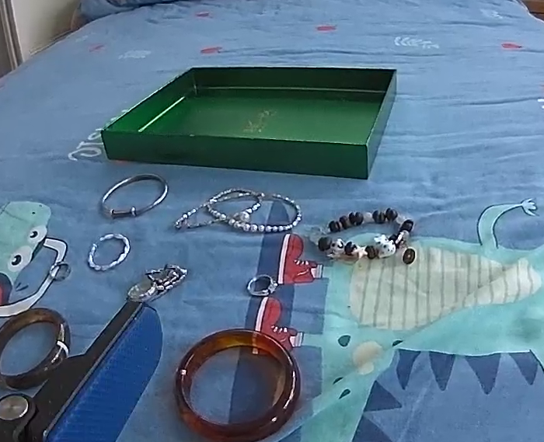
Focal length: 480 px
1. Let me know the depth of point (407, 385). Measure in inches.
I'd say 10.2 in.
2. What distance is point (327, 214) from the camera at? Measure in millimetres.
394 mm.
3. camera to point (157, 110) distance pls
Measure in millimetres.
It's 609 mm away.
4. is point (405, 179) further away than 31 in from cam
No.
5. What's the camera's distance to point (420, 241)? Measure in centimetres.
It's roughly 35.0 cm from the lens.
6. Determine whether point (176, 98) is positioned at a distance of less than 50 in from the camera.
Yes.
